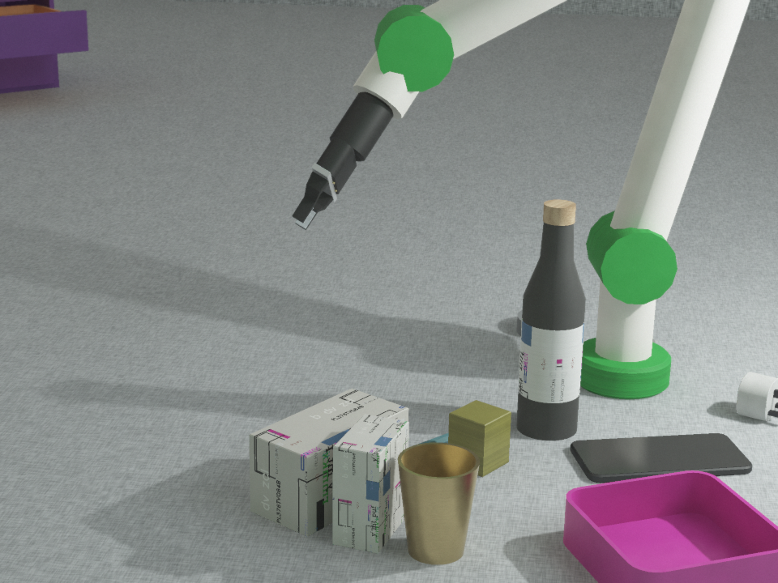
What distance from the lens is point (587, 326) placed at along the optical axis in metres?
1.642

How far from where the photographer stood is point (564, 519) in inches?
46.98

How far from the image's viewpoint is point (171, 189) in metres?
2.204

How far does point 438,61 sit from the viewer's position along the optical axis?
1402mm

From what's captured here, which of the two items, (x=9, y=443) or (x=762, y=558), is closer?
(x=762, y=558)

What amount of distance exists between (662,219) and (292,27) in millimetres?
2609

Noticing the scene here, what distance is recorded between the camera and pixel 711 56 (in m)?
1.342

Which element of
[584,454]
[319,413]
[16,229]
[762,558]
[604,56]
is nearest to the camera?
[762,558]

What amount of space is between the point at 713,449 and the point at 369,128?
46.6cm

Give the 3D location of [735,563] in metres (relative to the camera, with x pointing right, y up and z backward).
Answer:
(0.264, -0.208, -1.052)

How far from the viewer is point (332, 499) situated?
1172 mm

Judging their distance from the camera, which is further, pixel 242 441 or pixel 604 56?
pixel 604 56

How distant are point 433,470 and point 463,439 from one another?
128mm

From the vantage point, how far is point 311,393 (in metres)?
1.441

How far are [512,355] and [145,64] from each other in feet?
6.418

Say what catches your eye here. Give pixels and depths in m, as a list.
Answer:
- bottle (552, 333): 1.305 m
- box (306, 459): 1.133 m

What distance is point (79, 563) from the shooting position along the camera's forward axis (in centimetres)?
111.2

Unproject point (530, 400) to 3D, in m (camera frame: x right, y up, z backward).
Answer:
(0.137, -0.106, -1.337)
